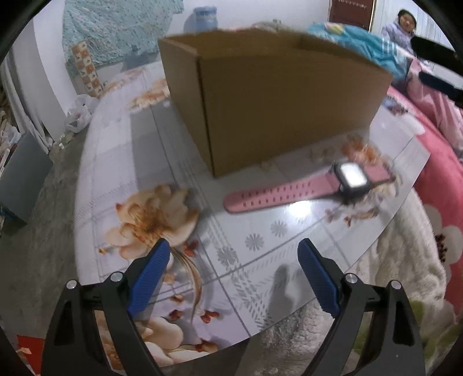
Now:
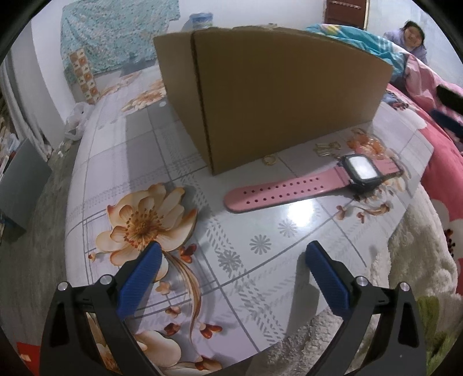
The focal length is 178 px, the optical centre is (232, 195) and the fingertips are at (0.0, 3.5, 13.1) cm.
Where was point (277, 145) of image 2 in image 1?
[274, 151]
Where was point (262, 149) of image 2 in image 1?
[258, 155]
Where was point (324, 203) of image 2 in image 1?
[313, 207]
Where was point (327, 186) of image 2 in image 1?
[318, 191]
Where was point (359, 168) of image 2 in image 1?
[349, 175]
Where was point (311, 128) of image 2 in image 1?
[306, 135]
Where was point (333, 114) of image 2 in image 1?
[329, 121]
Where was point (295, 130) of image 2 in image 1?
[290, 137]
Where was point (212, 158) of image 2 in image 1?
[214, 162]
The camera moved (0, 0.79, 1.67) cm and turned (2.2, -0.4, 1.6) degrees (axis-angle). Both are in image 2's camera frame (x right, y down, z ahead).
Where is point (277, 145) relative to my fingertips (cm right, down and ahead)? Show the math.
Match in image 1: (274, 151)
Lens distortion: small
With the camera's turn undone = (274, 151) rotated by (-2.2, 0.4, -1.6) degrees = (274, 157)
Shift in y = 157 - 145 = 12 px
Pixels from centre = 157 - 195 = -38 px
Depth = (focal length * move down - pixels from centre * move ahead) / shift = (178 * 0.79 - (-38) * 1.67) / 12 = (140.62 - (-63.46)) / 12 = 204.08 / 12 = 17.0 cm
Right of the camera ≈ 4.5 cm
Down from the camera ≈ -4.9 cm
Offset = (right, down, depth) - fingertips = (4.5, -4.9, 17.0) - (0.0, 3.5, 13.1) = (4.5, -8.4, 3.9) cm
If I closed now, would that point be between the fingertips? no
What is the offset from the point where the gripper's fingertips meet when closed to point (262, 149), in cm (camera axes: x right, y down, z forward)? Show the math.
Match in image 1: (258, 155)
Lens distortion: small
With the camera's turn undone = (258, 155) rotated by (-2.2, 0.4, -1.6) degrees = (258, 161)
Shift in y = 161 - 149 = 12 px
Pixels from centre = 161 - 195 = -34 px
Depth = (focal length * move down - pixels from centre * move ahead) / shift = (178 * 0.79 - (-34) * 1.67) / 12 = (140.62 - (-56.78)) / 12 = 197.4 / 12 = 16.4 cm
Right of the camera = (x - centre x) * depth / focal length = (262 - 232) * 16.4 / 178 = 2.8 cm
Down from the camera = (y - centre y) * depth / focal length = (149 - 195) * 16.4 / 178 = -4.2 cm
Offset = (right, down, depth) - fingertips = (2.8, -4.2, 16.4) - (0.0, 3.5, 13.1) = (2.8, -7.7, 3.3) cm
If I closed now, would that point be between the fingertips? no
